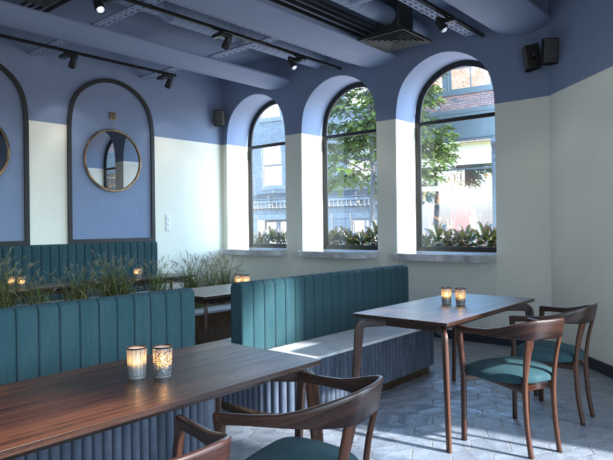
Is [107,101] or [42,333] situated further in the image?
[107,101]

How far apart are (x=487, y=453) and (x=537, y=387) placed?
0.48 metres

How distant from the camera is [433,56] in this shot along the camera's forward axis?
274 inches

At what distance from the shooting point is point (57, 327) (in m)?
3.06

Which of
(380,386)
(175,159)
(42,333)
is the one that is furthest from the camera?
(175,159)

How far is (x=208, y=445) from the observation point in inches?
57.6

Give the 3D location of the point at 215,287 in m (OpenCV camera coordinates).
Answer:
(-0.89, 0.56, 5.69)

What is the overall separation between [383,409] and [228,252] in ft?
16.8

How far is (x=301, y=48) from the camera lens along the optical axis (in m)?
7.60

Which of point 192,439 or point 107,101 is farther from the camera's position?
point 107,101

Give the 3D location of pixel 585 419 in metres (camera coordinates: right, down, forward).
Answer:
(1.90, 1.29, 3.93)

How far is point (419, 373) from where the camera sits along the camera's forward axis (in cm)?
511

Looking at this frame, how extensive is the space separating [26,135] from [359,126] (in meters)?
4.33

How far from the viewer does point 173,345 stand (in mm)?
3602

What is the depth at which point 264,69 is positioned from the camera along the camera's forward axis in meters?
8.80

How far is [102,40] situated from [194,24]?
1018 mm

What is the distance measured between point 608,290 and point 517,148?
191cm

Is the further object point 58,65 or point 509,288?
point 58,65

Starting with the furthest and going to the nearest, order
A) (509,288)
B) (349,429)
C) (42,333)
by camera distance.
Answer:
(509,288), (42,333), (349,429)

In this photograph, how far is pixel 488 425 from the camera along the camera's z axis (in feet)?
12.6

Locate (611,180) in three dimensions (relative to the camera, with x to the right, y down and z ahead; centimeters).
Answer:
(263, -43, 496)

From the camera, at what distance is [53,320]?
3.04 metres

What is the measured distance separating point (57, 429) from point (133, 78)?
287 inches
